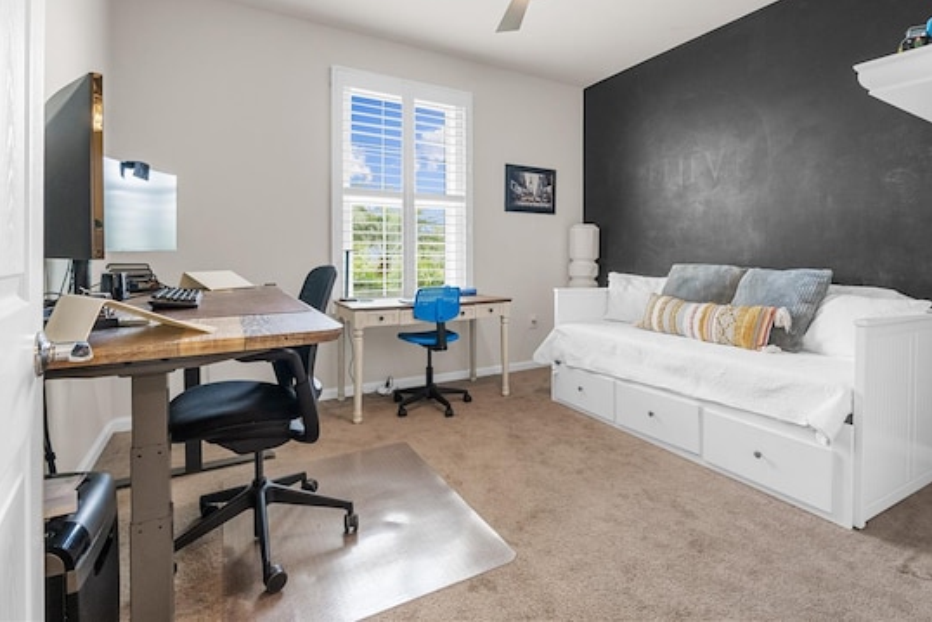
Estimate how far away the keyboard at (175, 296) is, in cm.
163.7
